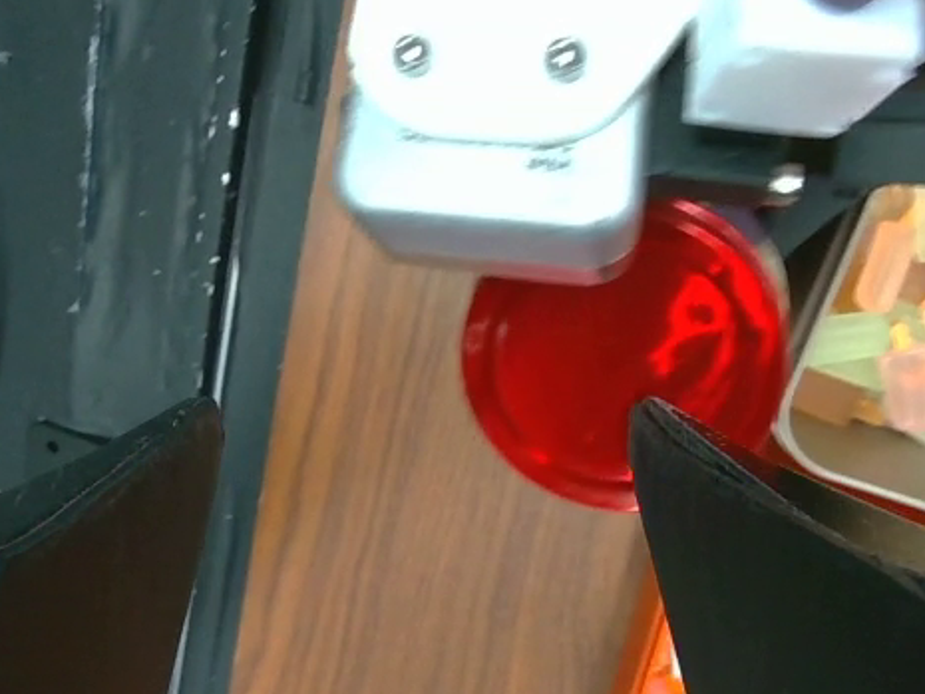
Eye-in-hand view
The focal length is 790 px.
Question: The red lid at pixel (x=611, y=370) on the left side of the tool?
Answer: no

